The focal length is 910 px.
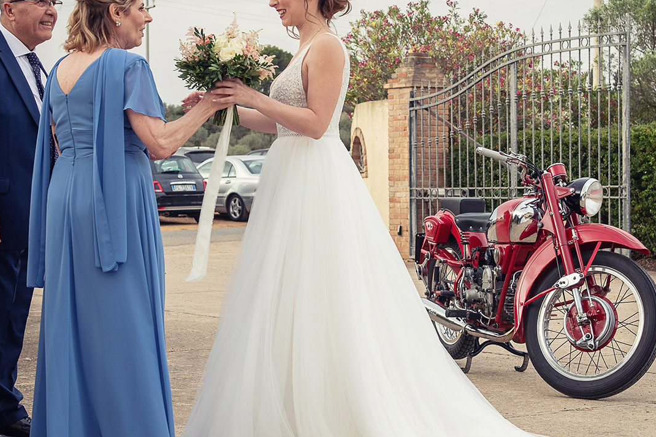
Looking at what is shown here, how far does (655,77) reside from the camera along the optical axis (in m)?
21.3

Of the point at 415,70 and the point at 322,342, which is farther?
the point at 415,70

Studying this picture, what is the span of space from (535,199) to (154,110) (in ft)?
9.23

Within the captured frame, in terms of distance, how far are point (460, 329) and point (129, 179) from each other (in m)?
2.88

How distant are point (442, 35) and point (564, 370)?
2169cm

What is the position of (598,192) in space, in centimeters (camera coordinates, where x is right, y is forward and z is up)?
(160, 537, 16)

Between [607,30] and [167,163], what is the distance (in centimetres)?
1115

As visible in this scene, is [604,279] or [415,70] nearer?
[604,279]

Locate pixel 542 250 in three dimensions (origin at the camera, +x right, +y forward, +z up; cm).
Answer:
(126, 534, -19)

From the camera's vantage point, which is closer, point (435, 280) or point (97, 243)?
point (97, 243)

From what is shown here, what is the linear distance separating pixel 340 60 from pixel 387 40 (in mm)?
22744

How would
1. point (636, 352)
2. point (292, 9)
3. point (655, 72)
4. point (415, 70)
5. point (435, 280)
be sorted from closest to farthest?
point (292, 9)
point (636, 352)
point (435, 280)
point (415, 70)
point (655, 72)

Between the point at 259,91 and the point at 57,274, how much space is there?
108 cm

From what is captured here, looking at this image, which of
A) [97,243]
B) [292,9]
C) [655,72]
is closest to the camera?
[97,243]

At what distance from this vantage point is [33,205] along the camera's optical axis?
12.1ft

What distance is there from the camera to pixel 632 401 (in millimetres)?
4986

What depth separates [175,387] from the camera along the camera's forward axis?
5.37m

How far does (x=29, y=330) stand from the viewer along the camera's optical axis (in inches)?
299

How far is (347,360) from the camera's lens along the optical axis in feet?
11.6

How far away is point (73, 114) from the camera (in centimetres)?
345

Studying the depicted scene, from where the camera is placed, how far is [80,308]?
3416 millimetres

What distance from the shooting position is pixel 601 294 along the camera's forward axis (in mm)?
5133

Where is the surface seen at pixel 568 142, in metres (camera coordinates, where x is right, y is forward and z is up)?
(3.17, 11.92, 1.00)
